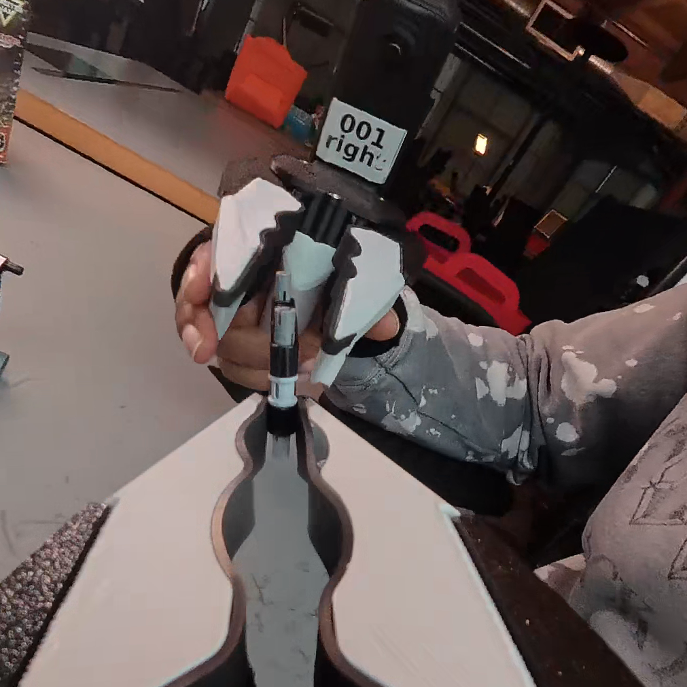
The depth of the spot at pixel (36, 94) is 707 mm.
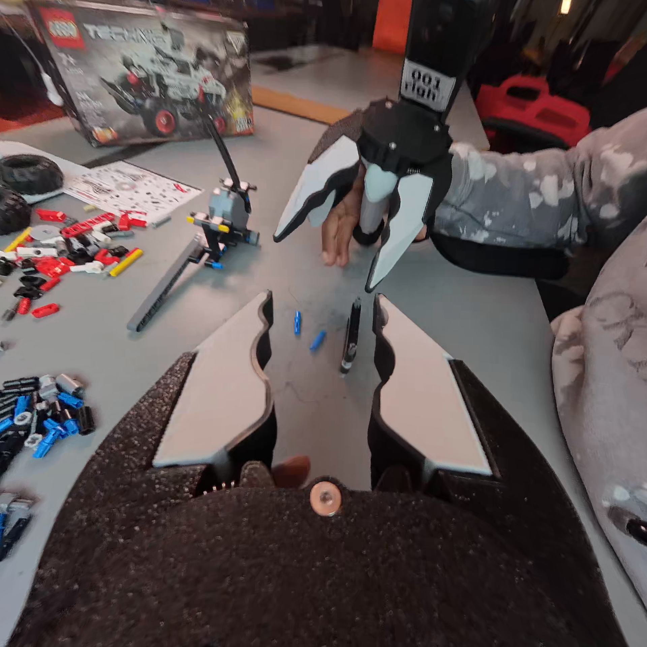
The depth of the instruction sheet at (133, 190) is 340 mm.
